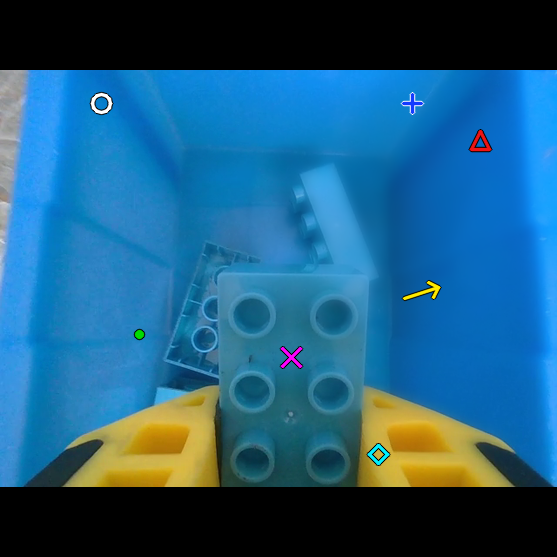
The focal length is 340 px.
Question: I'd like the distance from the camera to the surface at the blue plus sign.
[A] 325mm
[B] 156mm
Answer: [B]

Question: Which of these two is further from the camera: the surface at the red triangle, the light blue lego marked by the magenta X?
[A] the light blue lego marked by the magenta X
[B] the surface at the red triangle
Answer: [B]

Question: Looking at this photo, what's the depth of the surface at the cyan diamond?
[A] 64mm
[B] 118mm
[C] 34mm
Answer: [A]

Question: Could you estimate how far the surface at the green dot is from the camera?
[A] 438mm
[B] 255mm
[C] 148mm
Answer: [C]

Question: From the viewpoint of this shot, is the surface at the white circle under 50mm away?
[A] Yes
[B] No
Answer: [B]

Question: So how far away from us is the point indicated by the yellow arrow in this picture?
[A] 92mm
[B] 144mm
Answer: [B]

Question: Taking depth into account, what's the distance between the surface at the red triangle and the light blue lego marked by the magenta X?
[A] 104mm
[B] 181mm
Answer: [A]

